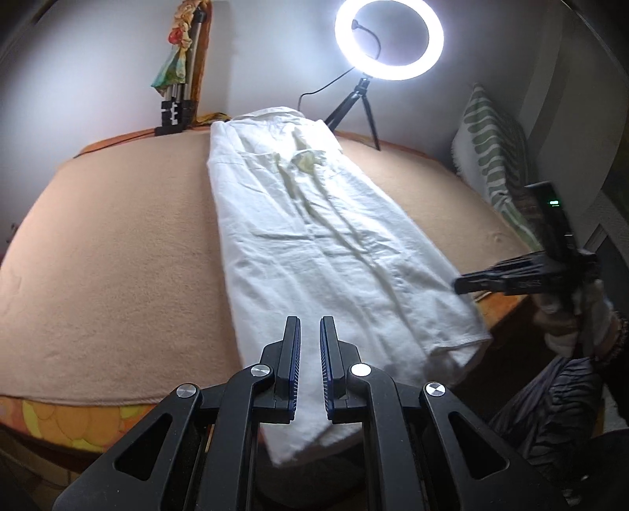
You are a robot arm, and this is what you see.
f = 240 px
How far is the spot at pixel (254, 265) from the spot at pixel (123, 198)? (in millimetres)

Around 232 millimeters

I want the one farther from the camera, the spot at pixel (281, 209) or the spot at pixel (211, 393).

The spot at pixel (281, 209)

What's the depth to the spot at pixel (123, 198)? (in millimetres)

Around 250 millimeters

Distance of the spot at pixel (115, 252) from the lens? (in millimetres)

Around 191 millimeters

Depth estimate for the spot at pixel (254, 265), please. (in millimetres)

Around 197 millimeters

